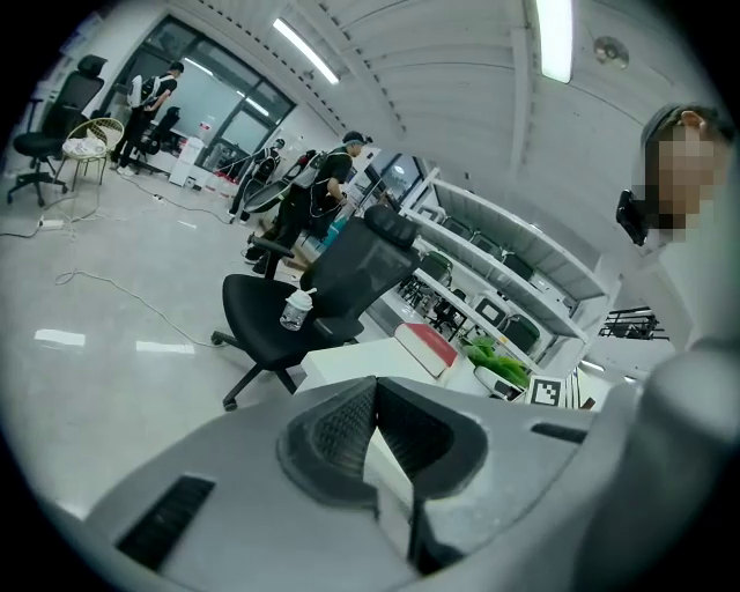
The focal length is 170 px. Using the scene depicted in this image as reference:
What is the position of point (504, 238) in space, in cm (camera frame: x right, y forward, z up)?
(130.7, 145.7, 53.4)

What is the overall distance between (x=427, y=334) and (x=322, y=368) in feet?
1.317

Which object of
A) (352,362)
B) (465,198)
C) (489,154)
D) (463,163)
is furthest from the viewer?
(463,163)

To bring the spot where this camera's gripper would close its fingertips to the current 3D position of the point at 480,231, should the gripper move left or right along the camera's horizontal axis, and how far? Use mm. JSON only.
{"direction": "right", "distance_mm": 931}

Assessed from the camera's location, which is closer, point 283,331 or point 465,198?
point 283,331

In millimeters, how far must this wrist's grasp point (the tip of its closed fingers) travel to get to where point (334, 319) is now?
473

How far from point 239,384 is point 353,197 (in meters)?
5.206

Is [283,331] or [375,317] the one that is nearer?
[283,331]

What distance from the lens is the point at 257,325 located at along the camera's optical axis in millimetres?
547

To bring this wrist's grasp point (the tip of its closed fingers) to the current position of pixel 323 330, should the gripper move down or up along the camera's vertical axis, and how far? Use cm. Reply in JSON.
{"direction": "down", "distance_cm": 5.2}

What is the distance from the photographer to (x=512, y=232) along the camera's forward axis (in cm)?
126.8

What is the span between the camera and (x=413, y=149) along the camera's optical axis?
7.788 ft

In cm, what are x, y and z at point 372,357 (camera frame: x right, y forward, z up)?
(-0.1, 31.5, -12.4)

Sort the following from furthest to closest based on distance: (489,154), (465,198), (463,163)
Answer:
(463,163), (489,154), (465,198)

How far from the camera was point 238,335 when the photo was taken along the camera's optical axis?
50.1 centimetres

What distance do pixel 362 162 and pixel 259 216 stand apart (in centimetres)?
295.2

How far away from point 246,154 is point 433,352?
14.320 feet

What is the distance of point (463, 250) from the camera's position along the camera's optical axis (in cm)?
144.4

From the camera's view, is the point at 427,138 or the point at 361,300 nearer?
the point at 361,300

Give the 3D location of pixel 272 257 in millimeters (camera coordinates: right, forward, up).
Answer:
(-504, 790, 175)

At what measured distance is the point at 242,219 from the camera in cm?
240.6

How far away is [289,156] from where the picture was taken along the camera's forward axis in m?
2.635

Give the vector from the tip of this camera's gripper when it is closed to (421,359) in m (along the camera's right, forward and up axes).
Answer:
(0.114, 0.310, -0.117)

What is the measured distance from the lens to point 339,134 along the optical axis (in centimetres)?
311.0

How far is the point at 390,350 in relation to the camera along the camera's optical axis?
383mm

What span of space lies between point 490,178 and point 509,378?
2.533 metres

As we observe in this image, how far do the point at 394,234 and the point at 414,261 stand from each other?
180 millimetres
